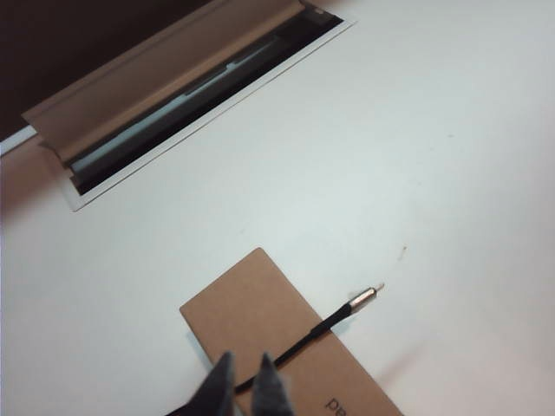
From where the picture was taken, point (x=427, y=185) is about 0.351 metres away.
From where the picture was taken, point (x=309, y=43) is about 0.497 metres away.
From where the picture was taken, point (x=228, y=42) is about 0.523 metres away.
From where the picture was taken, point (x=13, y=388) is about 0.313 metres away.
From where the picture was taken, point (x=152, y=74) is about 0.486 metres away.
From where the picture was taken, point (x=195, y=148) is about 0.430 metres away.
